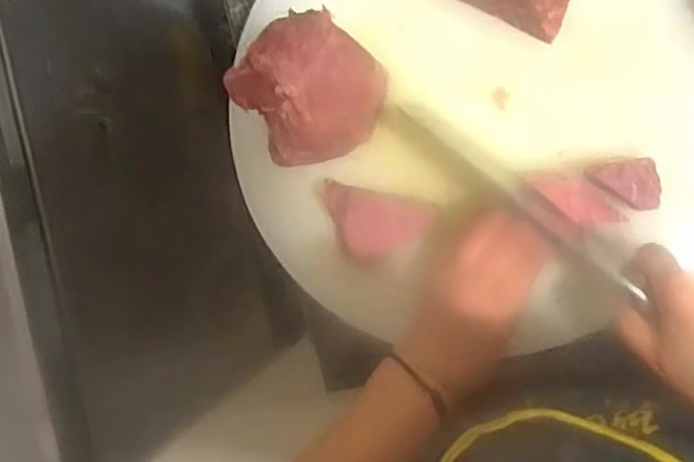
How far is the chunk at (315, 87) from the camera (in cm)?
51.0
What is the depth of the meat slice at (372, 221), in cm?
51.6
